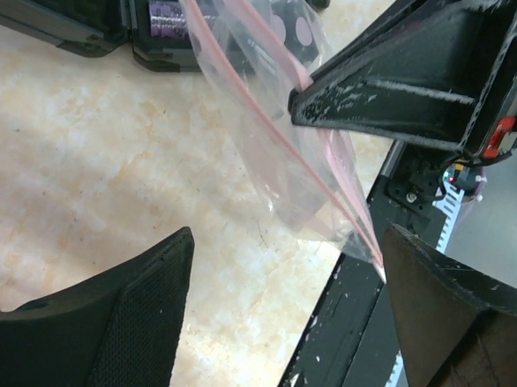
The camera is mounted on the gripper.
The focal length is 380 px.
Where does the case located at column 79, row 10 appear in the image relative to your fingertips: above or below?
In the image, the case located at column 79, row 10 is above the fingertips.
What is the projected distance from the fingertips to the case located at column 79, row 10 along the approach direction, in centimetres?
Estimated 26.7 centimeters.
